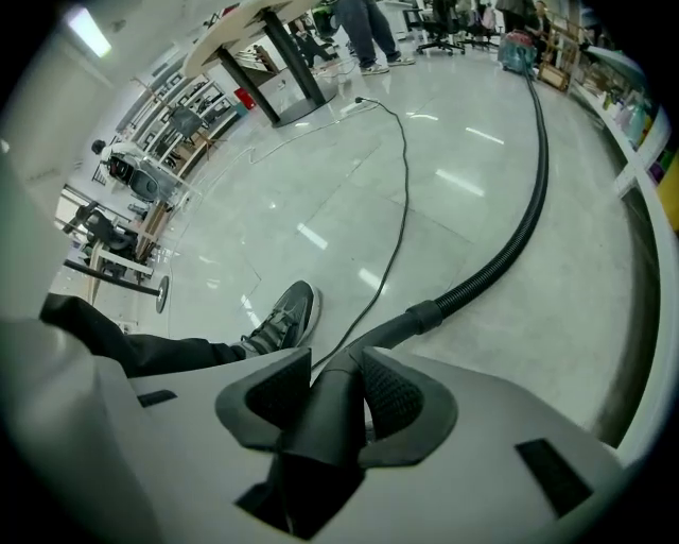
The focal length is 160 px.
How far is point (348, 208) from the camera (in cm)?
43.4
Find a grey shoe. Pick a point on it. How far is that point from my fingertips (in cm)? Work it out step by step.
Where the fingertips would meet: pixel (326, 343), depth ≈ 10.7 cm
Grey shoe: pixel (291, 322), depth ≈ 31.3 cm
Forward = object depth - fingertip depth = 31.3 - 10.7 = 20.6 cm
Right of the fingertips ≈ -8.6 cm
Down from the fingertips ≈ 6.0 cm
Distance = √(forward² + right² + down²) = √(20.6² + (-8.6)² + 6.0²) = 23.1 cm
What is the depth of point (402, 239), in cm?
35.2
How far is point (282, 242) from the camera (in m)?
0.48
